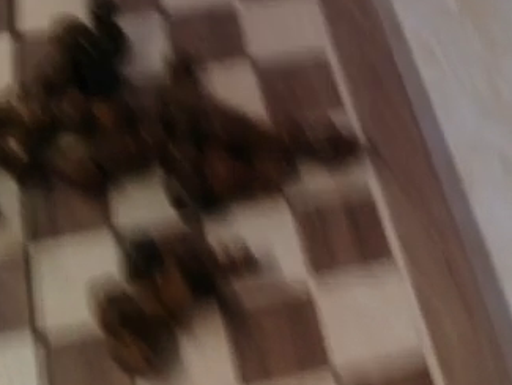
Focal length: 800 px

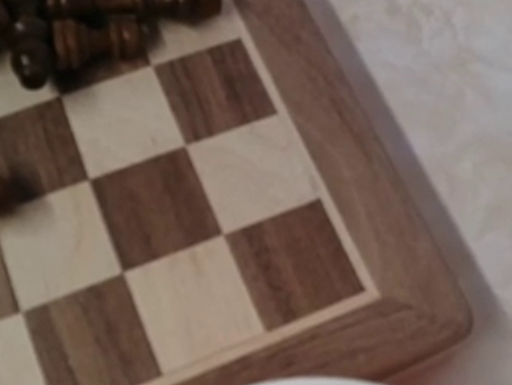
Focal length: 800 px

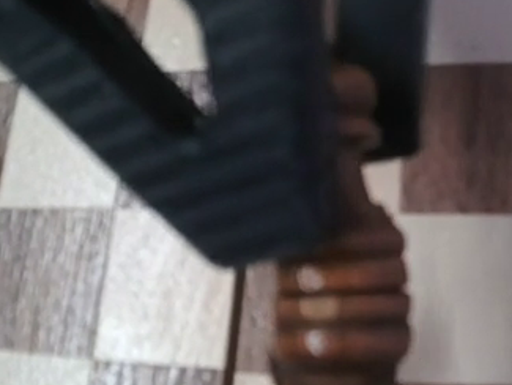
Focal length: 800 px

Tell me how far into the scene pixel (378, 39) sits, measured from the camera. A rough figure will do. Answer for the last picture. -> 11 centimeters
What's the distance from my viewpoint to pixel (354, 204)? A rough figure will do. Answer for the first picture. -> 27 centimeters
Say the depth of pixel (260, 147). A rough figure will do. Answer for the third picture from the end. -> 27 centimeters
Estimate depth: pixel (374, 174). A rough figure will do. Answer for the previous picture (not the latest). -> 24 centimeters
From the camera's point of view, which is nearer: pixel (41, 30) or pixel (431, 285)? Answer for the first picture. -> Pixel (431, 285)
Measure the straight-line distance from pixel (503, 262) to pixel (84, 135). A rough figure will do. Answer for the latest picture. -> 8 centimeters
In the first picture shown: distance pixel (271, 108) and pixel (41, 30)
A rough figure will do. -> 10 centimeters
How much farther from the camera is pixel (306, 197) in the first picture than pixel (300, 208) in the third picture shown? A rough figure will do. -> 20 centimeters
